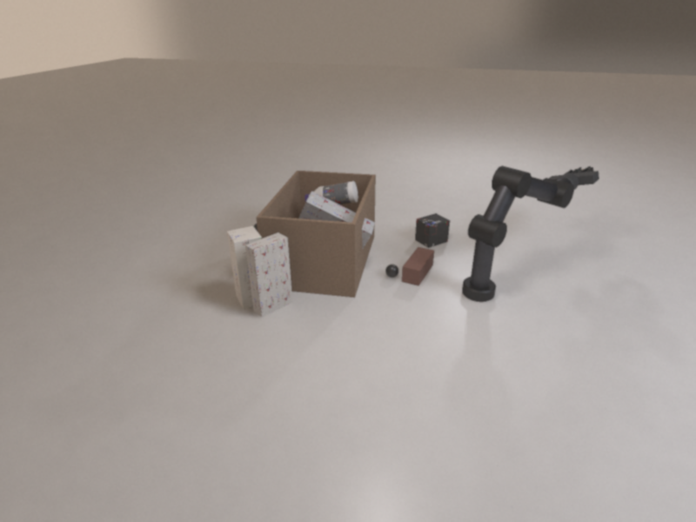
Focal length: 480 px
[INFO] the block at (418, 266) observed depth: 1.34 metres
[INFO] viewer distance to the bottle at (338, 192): 1.40 metres
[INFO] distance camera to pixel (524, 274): 1.40 metres
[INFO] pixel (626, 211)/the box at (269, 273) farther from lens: Pixel (626, 211)
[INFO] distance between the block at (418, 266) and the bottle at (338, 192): 0.32 metres
